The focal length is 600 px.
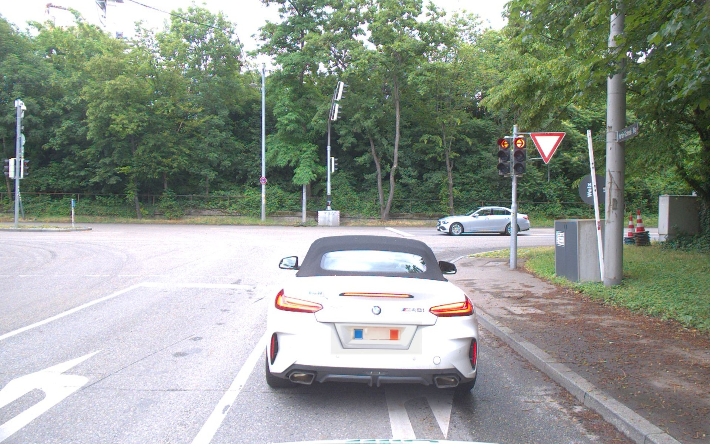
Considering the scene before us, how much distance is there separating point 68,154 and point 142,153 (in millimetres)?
7528

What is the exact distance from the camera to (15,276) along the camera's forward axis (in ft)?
42.9

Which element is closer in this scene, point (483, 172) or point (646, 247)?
point (646, 247)

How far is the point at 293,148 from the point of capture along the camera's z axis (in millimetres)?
40802

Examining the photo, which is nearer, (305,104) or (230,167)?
(305,104)

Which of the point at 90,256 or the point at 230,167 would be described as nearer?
the point at 90,256

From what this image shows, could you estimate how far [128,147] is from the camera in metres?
38.9

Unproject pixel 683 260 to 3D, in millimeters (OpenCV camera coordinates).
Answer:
(7653, 947, 14142)

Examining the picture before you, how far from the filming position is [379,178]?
40.5 meters

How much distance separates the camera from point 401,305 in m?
4.64

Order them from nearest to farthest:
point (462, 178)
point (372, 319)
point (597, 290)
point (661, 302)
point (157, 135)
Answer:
point (372, 319)
point (661, 302)
point (597, 290)
point (157, 135)
point (462, 178)

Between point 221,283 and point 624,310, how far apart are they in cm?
758

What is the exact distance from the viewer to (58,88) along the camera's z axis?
124 ft

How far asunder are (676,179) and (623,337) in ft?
44.6

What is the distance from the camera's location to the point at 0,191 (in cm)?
4036

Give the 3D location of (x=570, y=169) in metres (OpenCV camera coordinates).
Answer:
(14.65, -3.27, 41.77)

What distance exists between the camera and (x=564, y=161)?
4555 centimetres

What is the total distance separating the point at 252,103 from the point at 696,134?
33892 mm

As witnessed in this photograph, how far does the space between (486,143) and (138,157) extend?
25901 millimetres

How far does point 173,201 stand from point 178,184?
1142 millimetres

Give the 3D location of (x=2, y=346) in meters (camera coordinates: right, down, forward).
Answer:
(-3.93, 1.34, 6.55)

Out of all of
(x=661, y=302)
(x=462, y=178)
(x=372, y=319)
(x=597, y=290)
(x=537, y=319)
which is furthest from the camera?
(x=462, y=178)

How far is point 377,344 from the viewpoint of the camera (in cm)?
459
